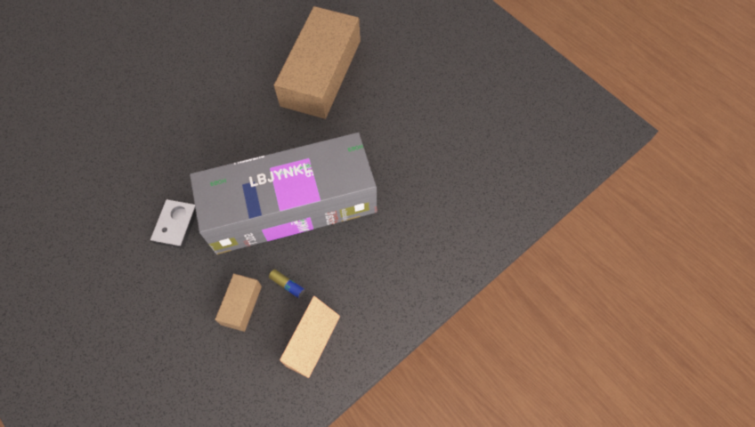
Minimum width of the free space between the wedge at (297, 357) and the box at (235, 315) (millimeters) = 70
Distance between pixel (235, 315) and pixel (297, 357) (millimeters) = 96
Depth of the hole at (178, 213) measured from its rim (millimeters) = 8
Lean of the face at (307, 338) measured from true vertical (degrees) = 35
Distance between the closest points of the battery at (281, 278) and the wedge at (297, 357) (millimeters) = 26
